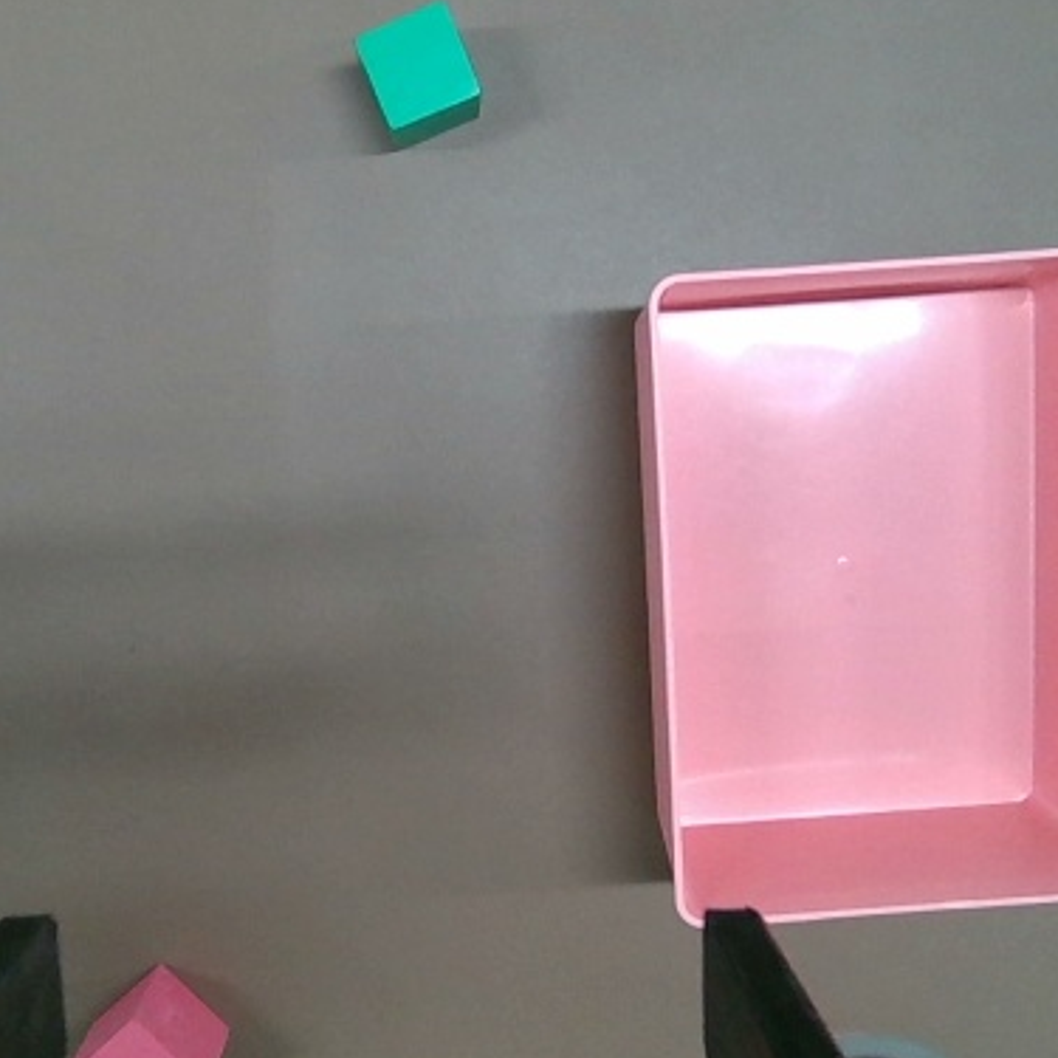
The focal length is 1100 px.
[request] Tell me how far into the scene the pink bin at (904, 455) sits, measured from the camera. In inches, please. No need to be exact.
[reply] 24 in
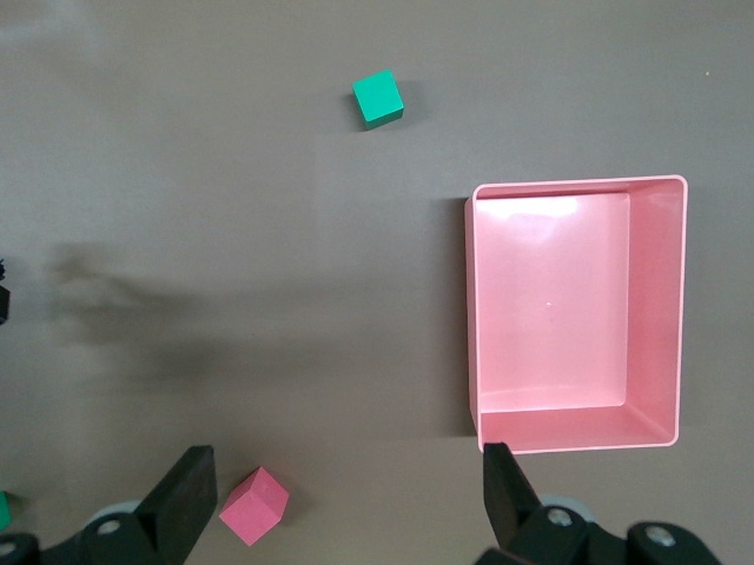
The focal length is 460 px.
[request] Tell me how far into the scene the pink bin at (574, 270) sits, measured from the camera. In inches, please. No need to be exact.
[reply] 24 in
